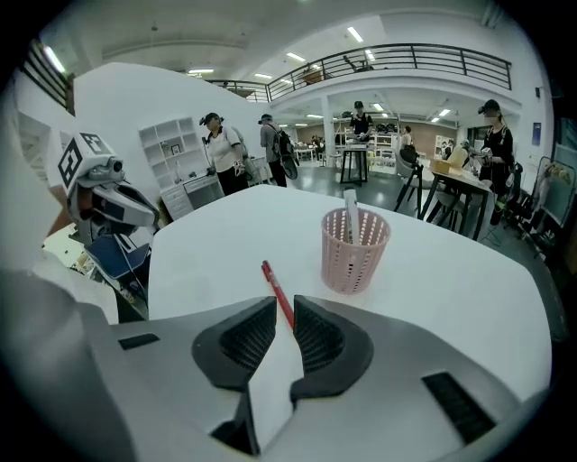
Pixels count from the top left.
Question: Tell me the distance between the camera and the marker seen at (276, 287). Reply in plain English.
Answer: Around 202 mm.

Question: Compute the depth of the pen holder seen at (354, 253) in camera coordinates. Reply in plain English.
Answer: Around 135 mm.

Question: Please report the distance between the lens and the spot at (306, 203). Reply in plain English.
Answer: 464 mm or so.

Question: Camera-to-spot at (357, 149) range? Reply in plain English.
Answer: About 2161 mm from the camera.

Question: Who is nearer to the camera, the spot at (363, 165) or the spot at (205, 295)? Reply in plain English.
Answer: Looks like the spot at (205, 295).

